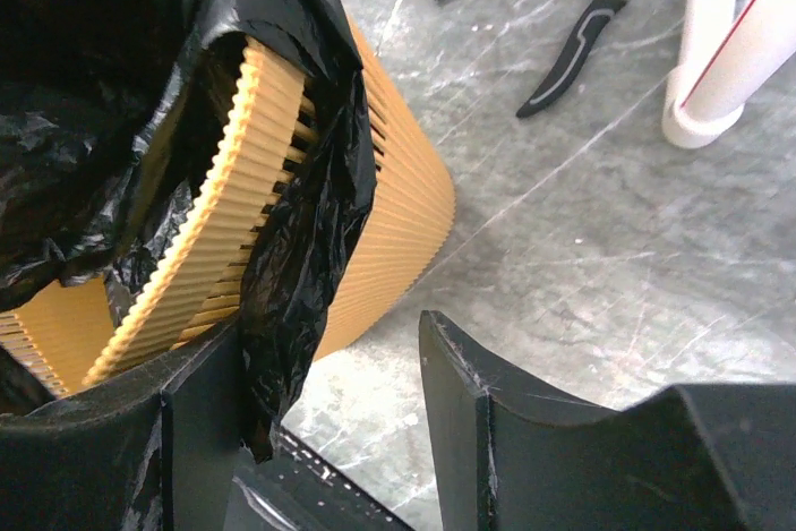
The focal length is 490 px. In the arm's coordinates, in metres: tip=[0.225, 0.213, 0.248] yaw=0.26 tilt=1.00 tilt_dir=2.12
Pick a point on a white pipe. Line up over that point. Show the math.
White pipe: at (784, 15)
Spot straight below the gripper: (338, 318)
Offset right in the image ~ 0.135 m
Offset up in the image ~ 0.105 m
Image right, in the arm's axes = (cos(yaw), sin(yaw)) = (cos(0.26), sin(0.26)) = (0.966, 0.257)
Image up, in the arm's axes = (-sin(yaw), cos(yaw)) = (-0.257, 0.966)
Move = offset right * image right + offset up * image up = 0.135 * (0.966, 0.257) + 0.105 * (-0.257, 0.966) = (0.103, 0.136) m
Goal = tip + move = (0.225, 0.213) + (0.103, 0.136) = (0.328, 0.349) m
Distance to move = sqrt(0.103**2 + 0.136**2) = 0.171 m
Lined up already (within 0.02 m)? 0.171 >= 0.02, so no
